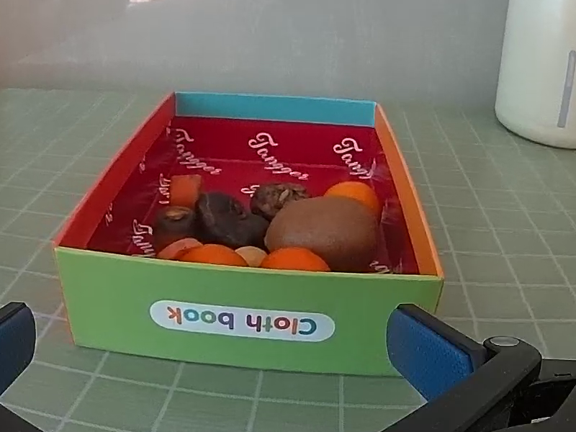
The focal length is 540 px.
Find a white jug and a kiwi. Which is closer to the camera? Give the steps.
White jug: at (559, 52), depth: about 43.1 cm
Kiwi: at (339, 228), depth: about 27.0 cm
Comparison: 27.0 < 43.1
Answer: kiwi
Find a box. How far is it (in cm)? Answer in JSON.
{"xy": [127, 299], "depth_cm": 22.5}
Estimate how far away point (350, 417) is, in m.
0.20
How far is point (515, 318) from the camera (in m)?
0.26
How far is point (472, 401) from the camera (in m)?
0.07
